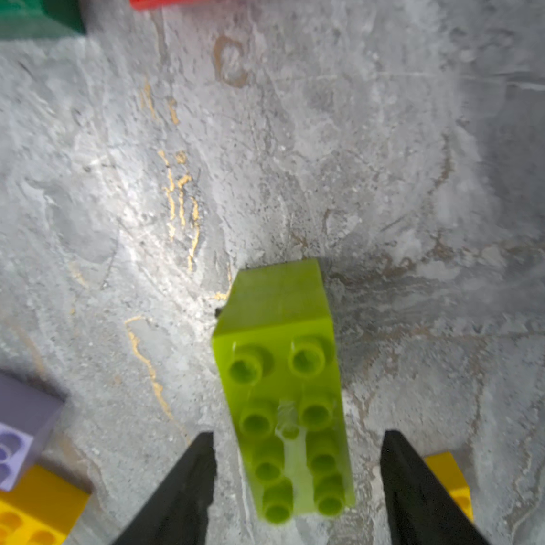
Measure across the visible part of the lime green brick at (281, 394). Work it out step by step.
Real span ≈ 3.0 cm
Opposite edges: (227, 403), (340, 385)
Apparent span = √((340 - 227)² + (403 - 385)²) = 114 px
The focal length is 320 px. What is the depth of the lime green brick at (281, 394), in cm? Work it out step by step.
Distance from the camera = focal length · real span / apparent span = 320 · 3.0 / 114 = 8.4 cm
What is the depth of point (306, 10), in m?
0.100
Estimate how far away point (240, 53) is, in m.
0.103
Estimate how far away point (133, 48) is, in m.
0.101
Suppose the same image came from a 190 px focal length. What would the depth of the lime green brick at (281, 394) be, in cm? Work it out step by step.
Distance from the camera = focal length · real span / apparent span = 190 · 3.0 / 114 = 5.0 cm
